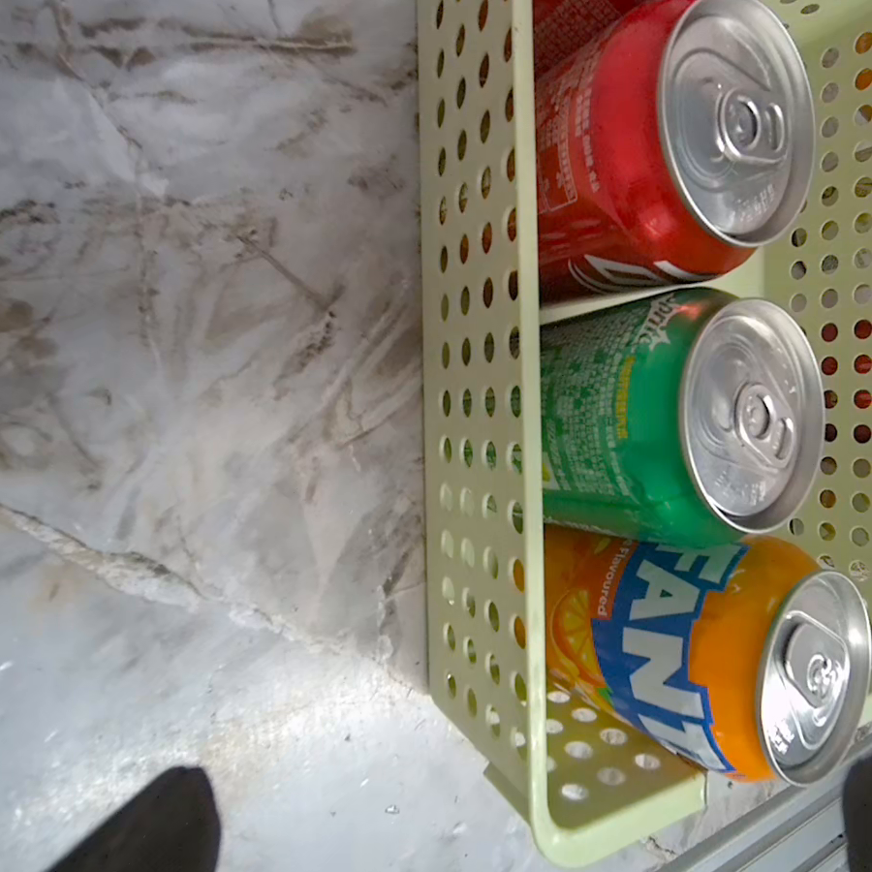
Q1. i wonder if the red cola can at (677, 116) is wider than 0.03 m
A1. Yes.

Q2. Distance, the red cola can at (677, 116) to the orange can at (716, 645)?
A2. 0.121 m.

Q3. What depth would a depth sensor at the camera report for the orange can at (716, 645)?
A3. 0.168 m.

